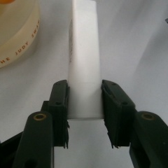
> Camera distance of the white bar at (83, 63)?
approximately 85 mm
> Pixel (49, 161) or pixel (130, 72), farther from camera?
pixel (130, 72)
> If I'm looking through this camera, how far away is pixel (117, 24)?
approximately 169 mm
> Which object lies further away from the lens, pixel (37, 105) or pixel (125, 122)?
pixel (37, 105)
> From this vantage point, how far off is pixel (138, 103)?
approximately 155 mm
